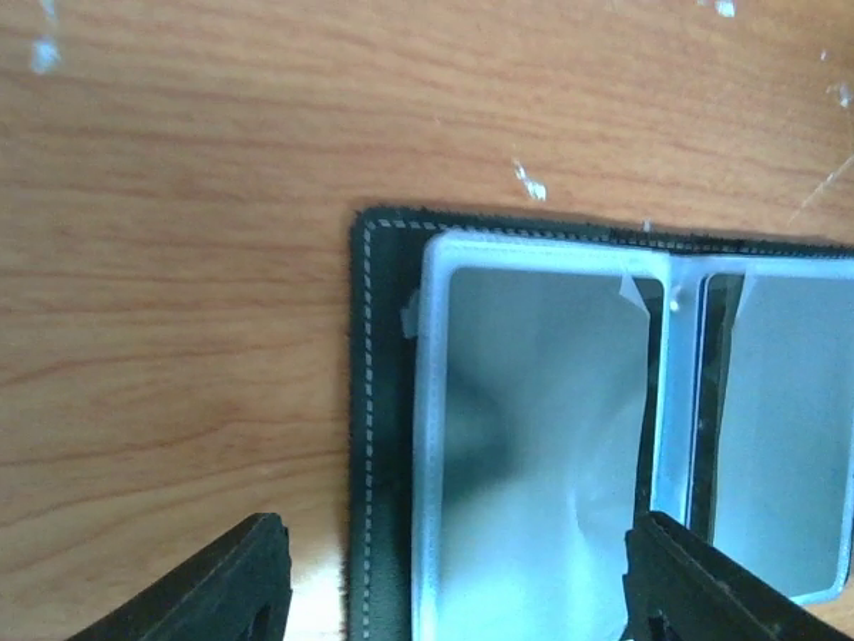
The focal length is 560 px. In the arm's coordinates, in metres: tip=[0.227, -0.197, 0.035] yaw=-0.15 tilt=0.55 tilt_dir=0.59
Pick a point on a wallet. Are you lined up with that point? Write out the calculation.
Wallet: pixel (561, 378)
Going straight down, the gripper lands at: (428, 521)
Offset right in the image: about 0.029 m
Offset up in the image: about 0.026 m
Image right, in the arm's axes = (cos(yaw), sin(yaw)) = (cos(-0.15), sin(-0.15)) = (0.989, -0.149)
Image up, in the arm's axes = (-sin(yaw), cos(yaw)) = (0.149, 0.989)
Move = offset right * image right + offset up * image up = 0.029 * (0.989, -0.149) + 0.026 * (0.149, 0.989) = (0.033, 0.021) m
New position = tip + move = (0.227, -0.197) + (0.033, 0.021) = (0.260, -0.176) m
Distance to move = sqrt(0.033^2 + 0.021^2) = 0.039 m
Lined up (within 0.02 m)? 0.039 >= 0.02, so no
